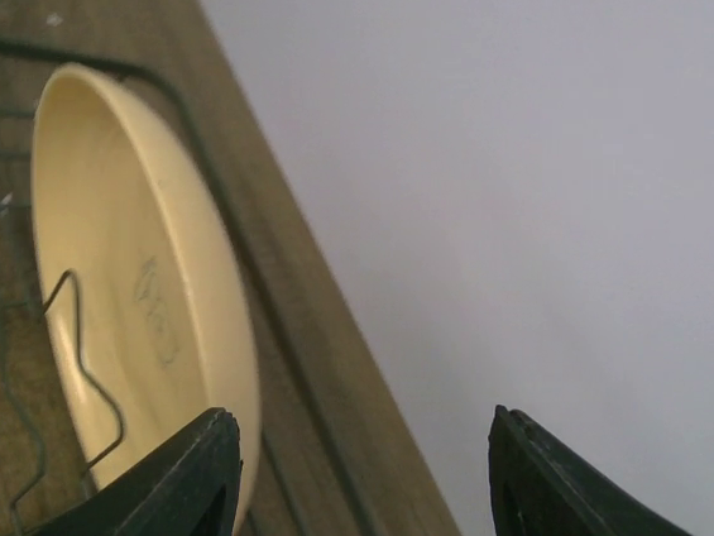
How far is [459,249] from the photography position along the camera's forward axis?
14.63 inches

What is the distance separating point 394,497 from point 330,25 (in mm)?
388

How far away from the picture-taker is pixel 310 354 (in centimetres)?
39.3

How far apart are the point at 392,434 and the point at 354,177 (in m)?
0.219

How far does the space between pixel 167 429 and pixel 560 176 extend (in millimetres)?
270

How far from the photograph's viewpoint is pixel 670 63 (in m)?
0.268

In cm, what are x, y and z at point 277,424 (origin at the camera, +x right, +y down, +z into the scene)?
(-5.5, 10.9, 34.5)

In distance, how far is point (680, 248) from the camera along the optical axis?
0.280 metres

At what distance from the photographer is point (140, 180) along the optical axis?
201 mm

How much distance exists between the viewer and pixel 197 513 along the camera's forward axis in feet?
0.245

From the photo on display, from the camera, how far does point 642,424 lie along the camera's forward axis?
308 mm

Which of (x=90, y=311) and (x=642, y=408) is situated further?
(x=642, y=408)

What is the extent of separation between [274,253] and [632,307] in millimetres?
270

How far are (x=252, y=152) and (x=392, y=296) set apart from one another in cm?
19.1

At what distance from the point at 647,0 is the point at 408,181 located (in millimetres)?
189

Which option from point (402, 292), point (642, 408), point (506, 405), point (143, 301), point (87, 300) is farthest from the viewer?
point (402, 292)

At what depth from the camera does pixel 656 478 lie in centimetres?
30.9

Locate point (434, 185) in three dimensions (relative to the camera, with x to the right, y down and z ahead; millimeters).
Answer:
(59, -63, 377)

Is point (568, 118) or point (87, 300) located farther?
point (568, 118)

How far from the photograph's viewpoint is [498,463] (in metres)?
0.089

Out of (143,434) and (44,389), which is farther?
(44,389)

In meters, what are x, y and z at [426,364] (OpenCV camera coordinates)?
(0.057, 0.080, 0.408)

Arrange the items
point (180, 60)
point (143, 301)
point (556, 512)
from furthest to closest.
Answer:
point (180, 60) → point (143, 301) → point (556, 512)
